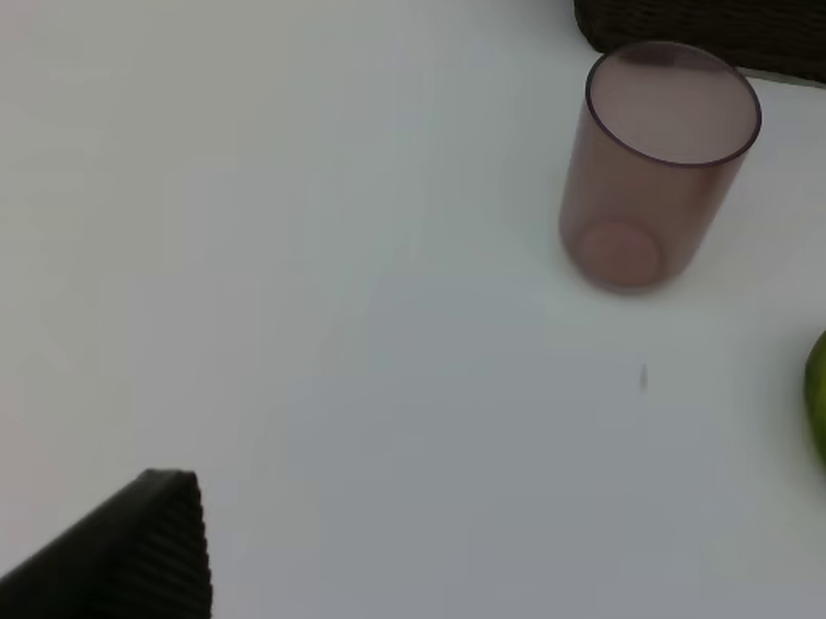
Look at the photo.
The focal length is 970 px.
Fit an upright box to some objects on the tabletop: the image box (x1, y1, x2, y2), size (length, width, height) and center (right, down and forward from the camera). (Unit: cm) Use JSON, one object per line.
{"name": "translucent pink cup", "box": [560, 42, 762, 292], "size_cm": [6.5, 6.2, 9.7], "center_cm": [9.7, -5.2, 40.0]}

